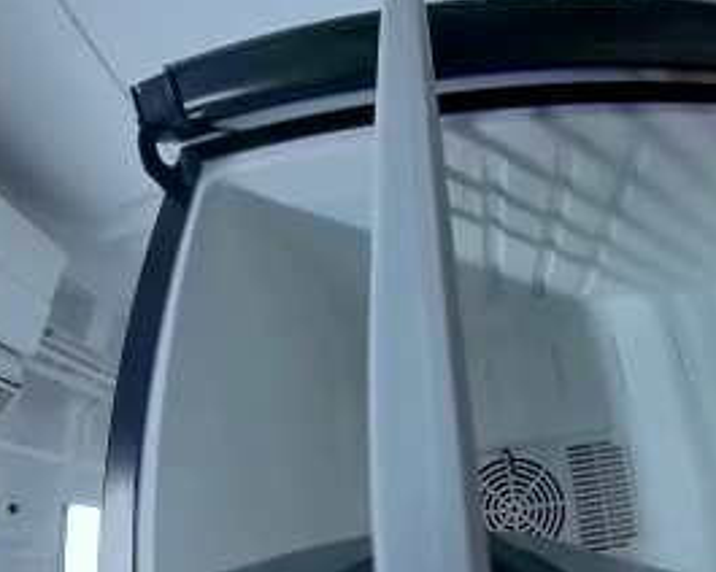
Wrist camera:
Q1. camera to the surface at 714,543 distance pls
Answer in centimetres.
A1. 20.7 cm

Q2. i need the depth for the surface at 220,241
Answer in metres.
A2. 0.222 m

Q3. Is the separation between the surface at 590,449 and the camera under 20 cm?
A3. No

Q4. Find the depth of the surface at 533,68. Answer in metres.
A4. 0.177 m

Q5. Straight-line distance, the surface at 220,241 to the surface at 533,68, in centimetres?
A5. 18.3 cm

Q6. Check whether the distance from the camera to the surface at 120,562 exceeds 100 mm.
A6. Yes

